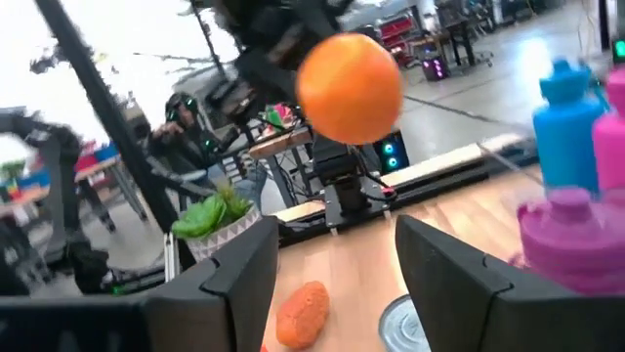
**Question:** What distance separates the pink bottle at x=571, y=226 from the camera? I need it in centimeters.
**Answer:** 15.7 centimeters.

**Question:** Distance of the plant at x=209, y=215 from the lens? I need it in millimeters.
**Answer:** 509 millimeters.

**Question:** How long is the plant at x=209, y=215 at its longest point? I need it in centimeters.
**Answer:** 11.8 centimeters.

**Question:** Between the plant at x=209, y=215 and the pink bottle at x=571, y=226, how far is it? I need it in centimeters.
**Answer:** 46.0 centimeters.

